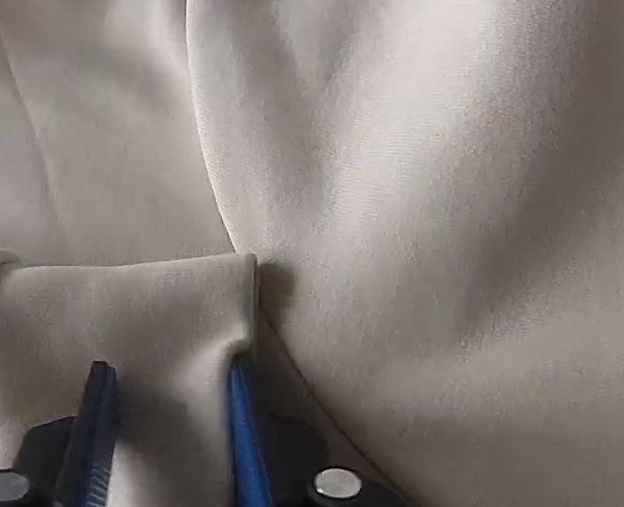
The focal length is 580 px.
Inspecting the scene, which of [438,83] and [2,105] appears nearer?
[438,83]

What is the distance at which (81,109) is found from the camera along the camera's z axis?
0.161 metres

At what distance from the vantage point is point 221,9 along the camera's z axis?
0.163 m

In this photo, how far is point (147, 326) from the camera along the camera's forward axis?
10.9cm

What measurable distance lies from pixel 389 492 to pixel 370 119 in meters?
0.086

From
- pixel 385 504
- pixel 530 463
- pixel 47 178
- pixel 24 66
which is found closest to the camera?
pixel 385 504

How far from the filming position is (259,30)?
16.0cm

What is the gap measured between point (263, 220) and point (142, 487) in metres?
0.064

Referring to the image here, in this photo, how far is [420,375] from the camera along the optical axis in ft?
0.371

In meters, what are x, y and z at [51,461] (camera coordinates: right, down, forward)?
(-0.039, 0.033, 0.079)

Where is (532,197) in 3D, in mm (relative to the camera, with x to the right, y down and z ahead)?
(46, -11, 113)

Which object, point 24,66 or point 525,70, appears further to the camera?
point 24,66

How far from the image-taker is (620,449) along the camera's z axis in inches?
3.92

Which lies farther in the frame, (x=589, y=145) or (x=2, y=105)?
(x=2, y=105)

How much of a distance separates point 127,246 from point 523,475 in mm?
107

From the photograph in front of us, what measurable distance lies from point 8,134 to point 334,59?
0.103 m

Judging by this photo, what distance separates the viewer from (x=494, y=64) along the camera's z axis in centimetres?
11.6

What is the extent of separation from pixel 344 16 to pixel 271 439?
11.9 cm

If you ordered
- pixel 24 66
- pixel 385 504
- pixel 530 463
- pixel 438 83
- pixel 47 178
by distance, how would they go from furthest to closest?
1. pixel 24 66
2. pixel 47 178
3. pixel 438 83
4. pixel 530 463
5. pixel 385 504

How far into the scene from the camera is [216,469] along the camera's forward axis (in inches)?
3.74

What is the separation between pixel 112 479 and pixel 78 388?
2.2 centimetres

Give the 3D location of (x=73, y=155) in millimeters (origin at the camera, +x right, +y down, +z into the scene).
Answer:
(-68, -29, 155)

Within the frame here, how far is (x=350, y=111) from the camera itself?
13.9 centimetres
